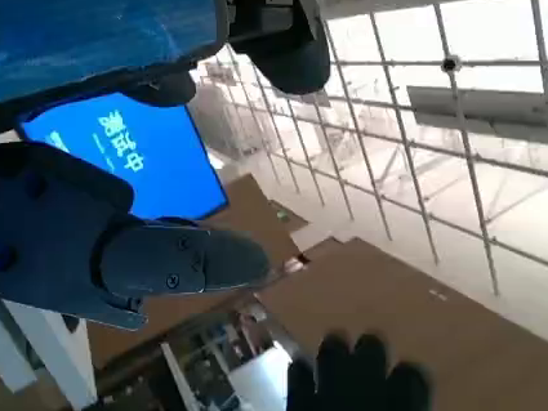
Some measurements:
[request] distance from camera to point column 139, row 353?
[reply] 10.1 ft.
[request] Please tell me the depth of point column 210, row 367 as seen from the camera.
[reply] 9.8 ft.
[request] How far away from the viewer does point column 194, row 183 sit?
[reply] 4.1 ft.
